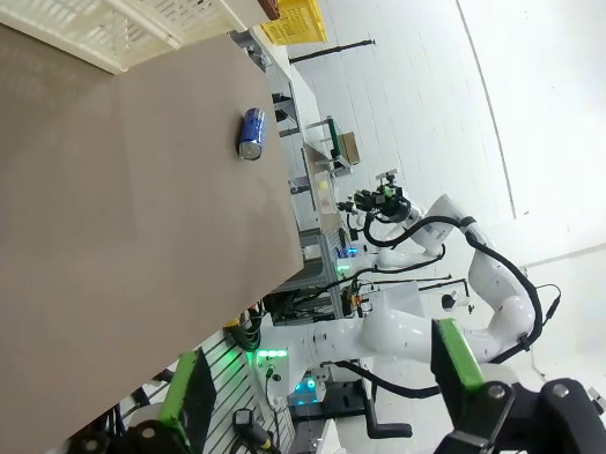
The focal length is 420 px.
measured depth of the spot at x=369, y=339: 97.0 cm
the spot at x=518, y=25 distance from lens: 367.1 cm
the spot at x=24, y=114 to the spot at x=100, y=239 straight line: 14.3 cm
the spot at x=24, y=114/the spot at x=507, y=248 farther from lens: the spot at x=507, y=248
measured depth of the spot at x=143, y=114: 49.9 cm
